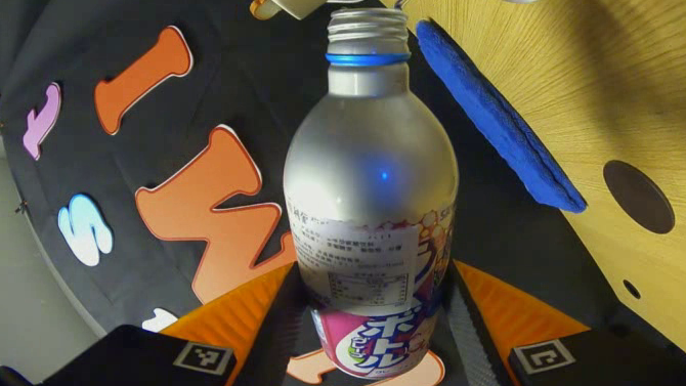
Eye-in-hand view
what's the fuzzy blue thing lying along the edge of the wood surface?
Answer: a folded cloth or towel
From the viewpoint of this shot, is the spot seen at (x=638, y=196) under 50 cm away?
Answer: Yes
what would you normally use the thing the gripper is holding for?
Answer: holding a drink
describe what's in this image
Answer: A gripper with orange-backed fingers holds an uncapped silver metal bottle with Japanese print over a black surface with colorful letter shapes, next to a light wood surface and a blue cloth.
